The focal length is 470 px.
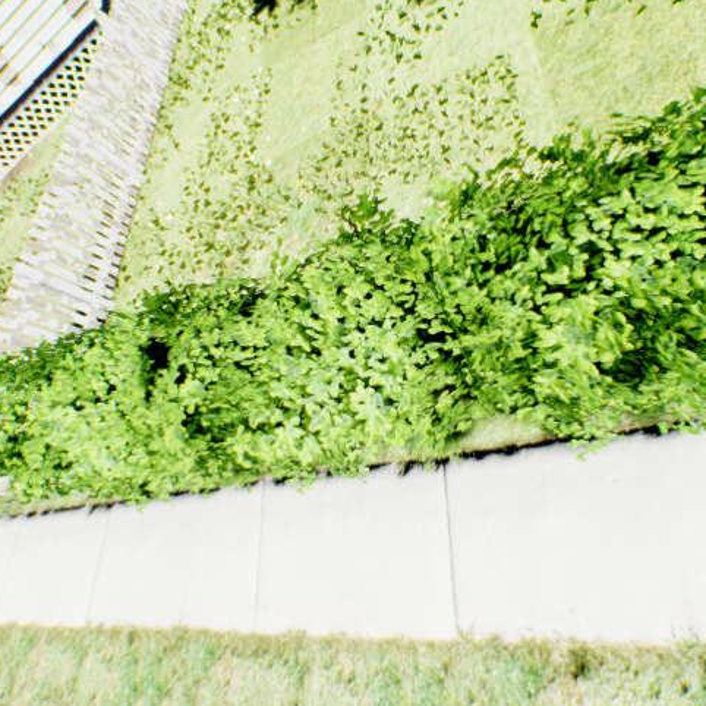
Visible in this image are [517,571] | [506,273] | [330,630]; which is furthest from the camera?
[330,630]

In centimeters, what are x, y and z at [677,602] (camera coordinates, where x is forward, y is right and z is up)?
(258, 182, -139)

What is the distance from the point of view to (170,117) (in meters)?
8.64

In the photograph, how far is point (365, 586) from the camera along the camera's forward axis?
3.63 metres

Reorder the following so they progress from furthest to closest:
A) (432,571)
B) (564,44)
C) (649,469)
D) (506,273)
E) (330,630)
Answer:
(564,44)
(330,630)
(432,571)
(649,469)
(506,273)

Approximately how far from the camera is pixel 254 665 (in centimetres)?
393

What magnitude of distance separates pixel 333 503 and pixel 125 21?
9.58 m

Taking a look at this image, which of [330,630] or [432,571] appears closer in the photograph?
[432,571]

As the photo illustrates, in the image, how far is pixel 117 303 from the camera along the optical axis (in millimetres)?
7282

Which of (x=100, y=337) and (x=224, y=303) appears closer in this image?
(x=224, y=303)

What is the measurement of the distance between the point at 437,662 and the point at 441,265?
2.64m

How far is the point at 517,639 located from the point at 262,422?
81.9 inches

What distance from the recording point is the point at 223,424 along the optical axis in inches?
127

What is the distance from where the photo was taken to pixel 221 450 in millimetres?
3971

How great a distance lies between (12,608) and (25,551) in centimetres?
59

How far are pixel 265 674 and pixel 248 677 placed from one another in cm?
18

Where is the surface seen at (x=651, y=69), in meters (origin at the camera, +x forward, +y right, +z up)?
(3.75, 2.61, 2.49)

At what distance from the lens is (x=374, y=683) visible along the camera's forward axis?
133 inches

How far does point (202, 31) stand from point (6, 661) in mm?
10296

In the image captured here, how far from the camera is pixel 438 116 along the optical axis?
4.96 metres

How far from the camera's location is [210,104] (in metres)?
7.98

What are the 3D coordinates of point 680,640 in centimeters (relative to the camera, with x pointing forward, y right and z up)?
(253, 180, -156)

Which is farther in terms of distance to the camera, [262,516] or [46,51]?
[46,51]
